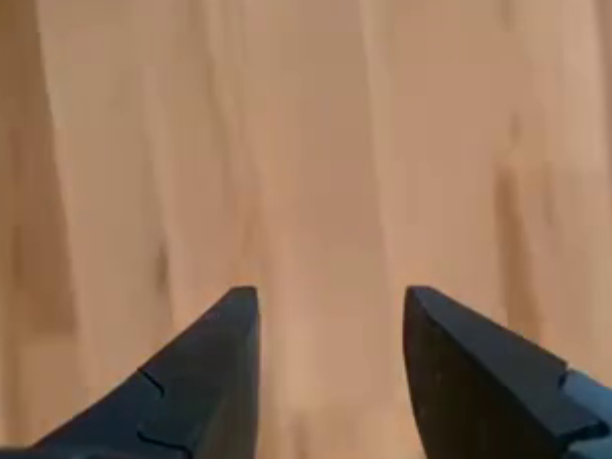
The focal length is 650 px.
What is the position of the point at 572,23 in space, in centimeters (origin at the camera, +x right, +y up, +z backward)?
(10.2, 7.9, -25.0)

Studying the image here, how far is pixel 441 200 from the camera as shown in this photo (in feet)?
0.861

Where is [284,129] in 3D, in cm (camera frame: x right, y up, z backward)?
(-0.9, 4.1, -26.5)

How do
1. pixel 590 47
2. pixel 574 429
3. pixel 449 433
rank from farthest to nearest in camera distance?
1. pixel 590 47
2. pixel 449 433
3. pixel 574 429

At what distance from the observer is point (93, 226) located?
0.910ft

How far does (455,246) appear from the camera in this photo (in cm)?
26.4

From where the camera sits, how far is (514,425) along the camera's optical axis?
6.8cm

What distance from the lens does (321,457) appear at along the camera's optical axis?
0.915 ft

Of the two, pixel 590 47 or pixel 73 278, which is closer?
pixel 590 47

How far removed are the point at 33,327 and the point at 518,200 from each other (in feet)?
0.696

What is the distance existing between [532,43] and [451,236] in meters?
0.081

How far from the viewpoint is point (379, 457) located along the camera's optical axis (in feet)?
0.907

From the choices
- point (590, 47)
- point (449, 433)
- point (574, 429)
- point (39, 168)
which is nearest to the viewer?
point (574, 429)

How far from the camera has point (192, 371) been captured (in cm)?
7.4

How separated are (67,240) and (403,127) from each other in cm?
15.0

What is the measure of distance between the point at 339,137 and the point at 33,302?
0.152 meters

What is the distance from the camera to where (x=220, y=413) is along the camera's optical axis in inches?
2.74

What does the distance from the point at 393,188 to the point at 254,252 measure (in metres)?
0.063

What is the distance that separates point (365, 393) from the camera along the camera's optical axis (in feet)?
0.899

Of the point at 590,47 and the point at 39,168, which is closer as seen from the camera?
the point at 590,47

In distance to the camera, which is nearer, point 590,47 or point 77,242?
point 590,47

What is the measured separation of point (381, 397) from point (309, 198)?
87 mm

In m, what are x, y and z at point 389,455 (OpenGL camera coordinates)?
(0.034, -0.093, -0.276)
